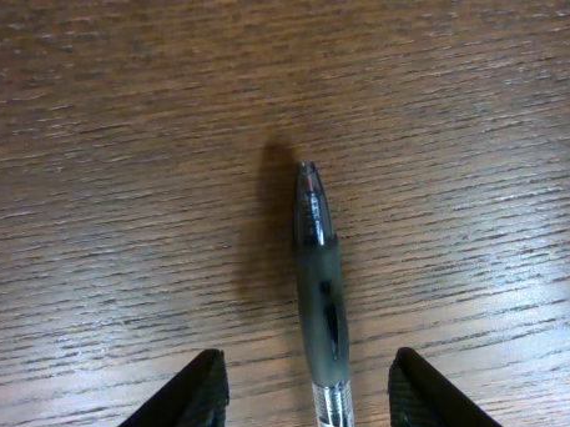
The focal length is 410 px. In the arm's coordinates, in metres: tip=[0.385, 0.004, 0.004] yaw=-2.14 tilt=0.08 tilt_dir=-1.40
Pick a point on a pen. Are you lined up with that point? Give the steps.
Pen: at (318, 275)
Spot straight below the gripper: (308, 358)
Gap right in the image: about 0.002 m
Gap up in the image: about 0.024 m
Image right, in the arm's axes = (cos(yaw), sin(yaw)) = (cos(-2.14), sin(-2.14)) = (-0.539, -0.842)
Image up, in the arm's axes = (-sin(yaw), cos(yaw)) = (0.842, -0.539)
Move = gap right * image right + gap up * image up = 0.002 * (-0.539, -0.842) + 0.024 * (0.842, -0.539) = (0.019, -0.015) m
Goal = tip + move = (0.385, 0.004) + (0.019, -0.015) = (0.404, -0.011) m
Length of the move = sqrt(0.019^2 + (-0.015)^2) = 0.024 m
Lined up (within 0.02 m)? 0.024 >= 0.02, so no
